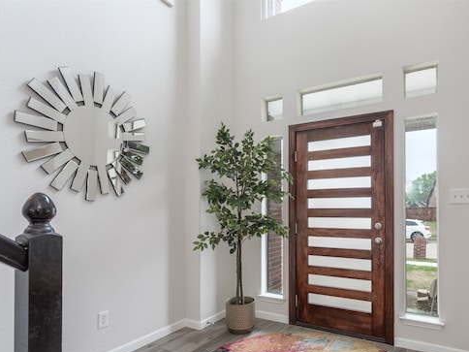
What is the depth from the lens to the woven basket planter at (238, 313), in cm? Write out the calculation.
Opposite edges: (236, 296), (236, 334)
True size across the view ≈ 36.1 cm
Size in the image = 334 − 296 = 38 px
Focal length ≈ 310 px
Depth = focal length × true size / size in the image = 310 × 36.1 / 38 = 294.5 cm
